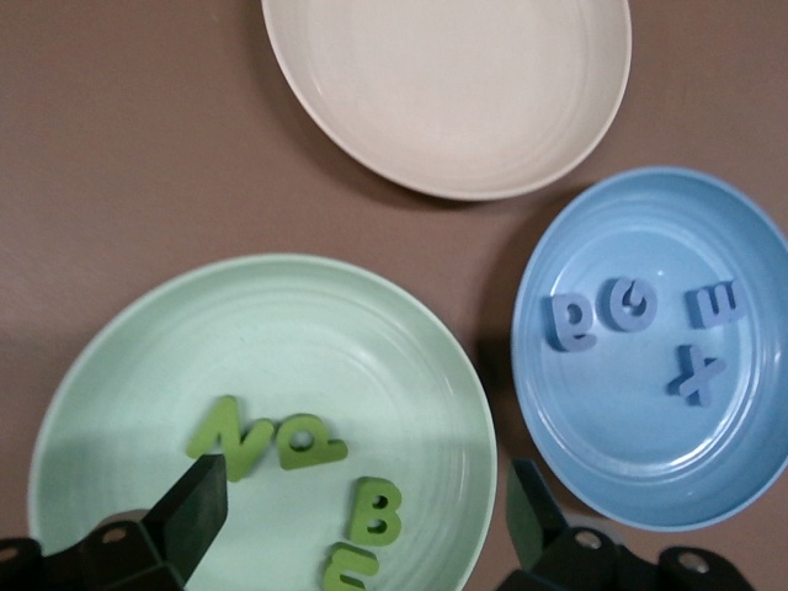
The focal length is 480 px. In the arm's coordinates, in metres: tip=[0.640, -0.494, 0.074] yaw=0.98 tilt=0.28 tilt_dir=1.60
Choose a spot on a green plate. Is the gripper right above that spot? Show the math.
Green plate: at (286, 333)
Where the gripper would land: (344, 441)
Error right in the picture ≈ -0.028 m
Error up in the picture ≈ 0.052 m
Picture right, in the arm's axes = (cos(yaw), sin(yaw)) = (cos(0.98), sin(0.98)) = (0.557, 0.830)
Picture up, in the arm's axes = (-sin(yaw), cos(yaw)) = (-0.830, 0.557)
Move = error right * picture right + error up * picture up = -0.028 * (0.557, 0.830) + 0.052 * (-0.830, 0.557) = (-0.059, 0.006) m
Goal = tip + move = (0.640, -0.494) + (-0.059, 0.006) = (0.581, -0.488) m
Length of the move = sqrt((-0.059)^2 + 0.006^2) = 0.059 m
Lined up (within 0.02 m)? 0.059 >= 0.02, so no
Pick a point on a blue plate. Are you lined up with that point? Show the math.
Blue plate: at (658, 418)
Where the gripper would land: (344, 441)
Error right in the picture ≈ 0.186 m
Error up in the picture ≈ -0.001 m
Picture right, in the arm's axes = (cos(yaw), sin(yaw)) = (cos(0.98), sin(0.98)) = (0.557, 0.830)
Picture up, in the arm's axes = (-sin(yaw), cos(yaw)) = (-0.830, 0.557)
Move = error right * picture right + error up * picture up = 0.186 * (0.557, 0.830) + (-0.001) * (-0.830, 0.557) = (0.104, 0.154) m
Goal = tip + move = (0.640, -0.494) + (0.104, 0.154) = (0.744, -0.340) m
Length of the move = sqrt(0.104^2 + 0.154^2) = 0.186 m
Lined up (within 0.02 m)? 0.186 >= 0.02, so no
